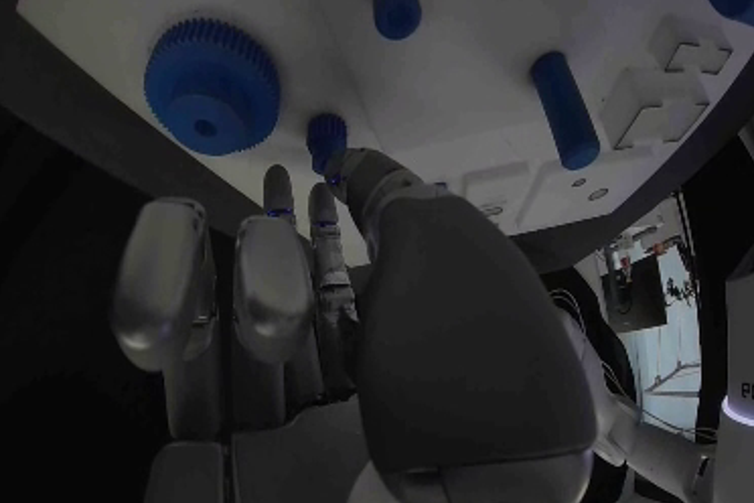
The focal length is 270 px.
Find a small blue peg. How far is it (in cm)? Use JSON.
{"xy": [327, 136], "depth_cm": 13.1}
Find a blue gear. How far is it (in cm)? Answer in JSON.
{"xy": [213, 80], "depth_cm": 8.9}
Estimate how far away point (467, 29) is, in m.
0.081
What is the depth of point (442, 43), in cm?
8.6
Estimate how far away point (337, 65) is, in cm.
10.9
